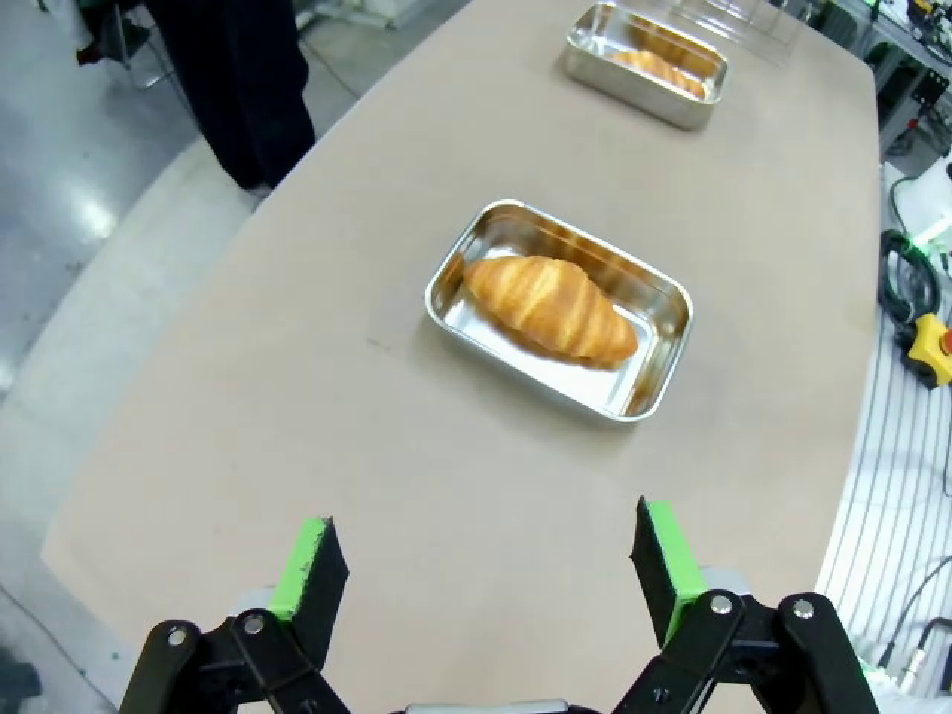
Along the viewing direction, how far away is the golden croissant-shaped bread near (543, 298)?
40.3 centimetres
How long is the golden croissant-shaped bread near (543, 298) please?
14.1 centimetres
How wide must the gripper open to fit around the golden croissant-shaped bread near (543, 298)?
7.0 centimetres
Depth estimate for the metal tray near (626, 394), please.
41.9 centimetres
